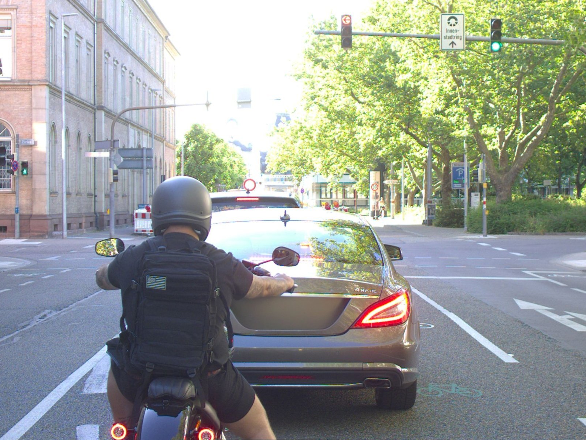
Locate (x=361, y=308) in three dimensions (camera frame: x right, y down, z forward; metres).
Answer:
(0.44, 0.56, 8.03)

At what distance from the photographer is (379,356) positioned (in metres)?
7.91

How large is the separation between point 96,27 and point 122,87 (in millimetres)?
6691

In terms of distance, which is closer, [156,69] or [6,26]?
[6,26]

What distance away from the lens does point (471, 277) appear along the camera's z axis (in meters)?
24.9

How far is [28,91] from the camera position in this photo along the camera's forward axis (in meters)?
48.3

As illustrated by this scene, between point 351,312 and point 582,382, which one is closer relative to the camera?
point 351,312

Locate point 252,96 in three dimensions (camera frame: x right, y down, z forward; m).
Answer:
(-1.66, -5.09, 51.97)

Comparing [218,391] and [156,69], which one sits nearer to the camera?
[218,391]

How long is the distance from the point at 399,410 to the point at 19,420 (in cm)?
266

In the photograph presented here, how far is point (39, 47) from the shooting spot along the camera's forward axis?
48315mm

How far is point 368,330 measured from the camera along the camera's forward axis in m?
7.99

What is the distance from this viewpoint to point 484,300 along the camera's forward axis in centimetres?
1926

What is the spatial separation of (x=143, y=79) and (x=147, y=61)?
1.81 m

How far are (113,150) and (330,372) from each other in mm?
53806

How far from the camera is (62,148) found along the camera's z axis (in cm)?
5057

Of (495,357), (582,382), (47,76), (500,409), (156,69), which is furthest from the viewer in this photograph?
(156,69)

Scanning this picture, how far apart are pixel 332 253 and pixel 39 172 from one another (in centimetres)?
4079

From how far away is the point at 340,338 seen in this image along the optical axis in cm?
792

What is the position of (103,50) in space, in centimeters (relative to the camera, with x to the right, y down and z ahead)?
(-902, -803, 5987)

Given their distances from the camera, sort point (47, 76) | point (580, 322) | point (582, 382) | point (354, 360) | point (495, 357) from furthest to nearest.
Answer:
1. point (47, 76)
2. point (580, 322)
3. point (495, 357)
4. point (582, 382)
5. point (354, 360)

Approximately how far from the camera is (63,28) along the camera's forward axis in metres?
50.6

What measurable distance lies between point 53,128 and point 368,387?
41.7 meters
